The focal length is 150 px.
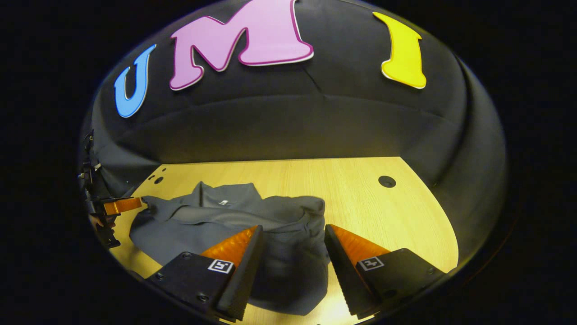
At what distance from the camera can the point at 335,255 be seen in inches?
3.62

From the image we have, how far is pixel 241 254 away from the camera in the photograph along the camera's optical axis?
8.4cm

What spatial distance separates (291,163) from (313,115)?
0.570 feet

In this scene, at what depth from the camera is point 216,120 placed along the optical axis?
1.082 feet

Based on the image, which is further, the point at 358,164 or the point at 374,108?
the point at 358,164

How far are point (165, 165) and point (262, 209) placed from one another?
611 millimetres

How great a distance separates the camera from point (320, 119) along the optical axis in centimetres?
32.5

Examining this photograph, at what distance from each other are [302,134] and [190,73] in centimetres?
34.8

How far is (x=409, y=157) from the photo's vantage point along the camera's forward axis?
15.26 inches

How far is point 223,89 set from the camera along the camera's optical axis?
261 mm

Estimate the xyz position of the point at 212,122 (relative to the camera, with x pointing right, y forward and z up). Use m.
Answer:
(-0.207, 0.335, 0.134)

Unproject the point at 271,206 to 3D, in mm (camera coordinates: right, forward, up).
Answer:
(-36, 280, -93)

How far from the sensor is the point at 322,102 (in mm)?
290

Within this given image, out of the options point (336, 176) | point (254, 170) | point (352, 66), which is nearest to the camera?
point (352, 66)

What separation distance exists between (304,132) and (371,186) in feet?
0.743

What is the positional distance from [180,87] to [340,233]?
1.488 feet

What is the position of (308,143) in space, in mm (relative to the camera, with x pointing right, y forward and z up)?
(51, 389, 71)

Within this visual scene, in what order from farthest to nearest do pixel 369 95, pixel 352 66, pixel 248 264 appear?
pixel 369 95 → pixel 352 66 → pixel 248 264

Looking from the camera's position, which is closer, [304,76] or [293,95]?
[304,76]

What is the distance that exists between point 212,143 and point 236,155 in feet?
0.291

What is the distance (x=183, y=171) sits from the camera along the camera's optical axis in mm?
454

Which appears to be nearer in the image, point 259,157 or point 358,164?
point 358,164

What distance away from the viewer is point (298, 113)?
0.316 metres
